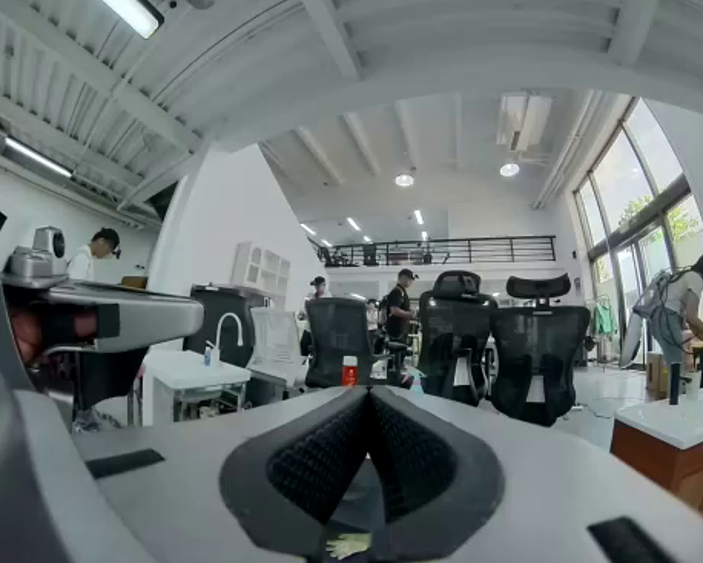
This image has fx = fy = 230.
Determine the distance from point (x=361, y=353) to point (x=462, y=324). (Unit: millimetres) Somewhere around 634 mm.
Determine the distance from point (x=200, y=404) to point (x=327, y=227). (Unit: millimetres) Somewhere around 6958 mm.
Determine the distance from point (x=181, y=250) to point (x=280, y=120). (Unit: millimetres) Somewhere around 1366 mm.
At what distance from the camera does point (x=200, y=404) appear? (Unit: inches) Looks like 57.9 in.
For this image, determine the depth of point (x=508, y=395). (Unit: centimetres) 107.2 cm from the camera.
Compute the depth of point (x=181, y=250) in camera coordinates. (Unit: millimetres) About 1771 mm.
